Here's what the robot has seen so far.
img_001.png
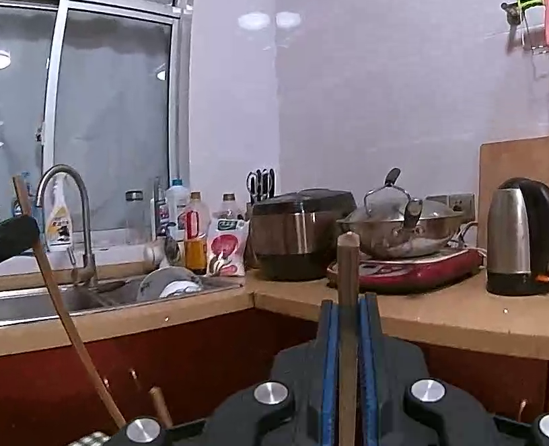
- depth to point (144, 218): 1.5 m
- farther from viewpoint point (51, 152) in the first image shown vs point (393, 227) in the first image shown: point (51, 152) in the first image shown
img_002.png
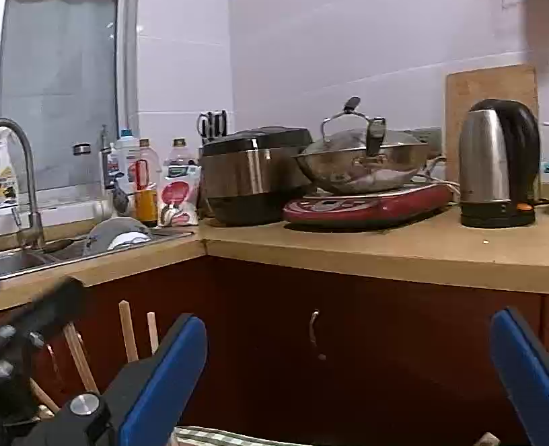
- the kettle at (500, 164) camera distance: 0.6 m
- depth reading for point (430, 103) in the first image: 1.2 m
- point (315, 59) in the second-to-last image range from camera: 1.6 m
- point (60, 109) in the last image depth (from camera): 1.4 m
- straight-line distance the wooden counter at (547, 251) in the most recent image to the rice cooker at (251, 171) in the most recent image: 0.7 m
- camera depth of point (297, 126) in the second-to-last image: 1.7 m
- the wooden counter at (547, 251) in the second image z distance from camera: 0.5 m
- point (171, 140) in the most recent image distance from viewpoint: 1.3 m
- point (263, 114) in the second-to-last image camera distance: 1.8 m
